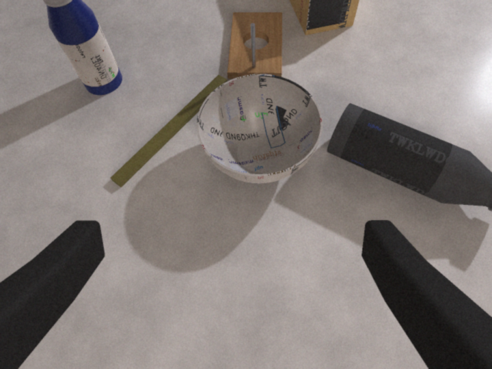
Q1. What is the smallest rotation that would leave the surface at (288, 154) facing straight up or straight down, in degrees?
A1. roughly 40°

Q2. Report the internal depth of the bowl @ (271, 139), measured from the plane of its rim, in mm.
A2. roughly 54 millimetres

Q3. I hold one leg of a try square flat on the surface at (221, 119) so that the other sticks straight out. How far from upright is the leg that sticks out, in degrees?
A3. roughly 56°

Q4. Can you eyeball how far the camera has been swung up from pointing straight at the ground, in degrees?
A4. roughly 28°

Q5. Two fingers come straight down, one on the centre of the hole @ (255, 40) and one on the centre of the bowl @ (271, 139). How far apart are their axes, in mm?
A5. roughly 159 millimetres

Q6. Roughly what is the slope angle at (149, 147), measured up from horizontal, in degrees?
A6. roughly 1°

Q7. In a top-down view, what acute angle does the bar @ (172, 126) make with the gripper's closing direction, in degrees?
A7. roughly 53°

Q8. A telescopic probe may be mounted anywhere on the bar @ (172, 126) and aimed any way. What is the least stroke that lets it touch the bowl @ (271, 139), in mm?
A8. roughly 44 millimetres

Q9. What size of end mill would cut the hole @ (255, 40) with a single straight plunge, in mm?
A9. roughly 32 millimetres

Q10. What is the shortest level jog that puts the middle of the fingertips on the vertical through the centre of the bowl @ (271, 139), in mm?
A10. roughly 172 millimetres

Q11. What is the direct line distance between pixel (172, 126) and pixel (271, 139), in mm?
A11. roughly 109 millimetres

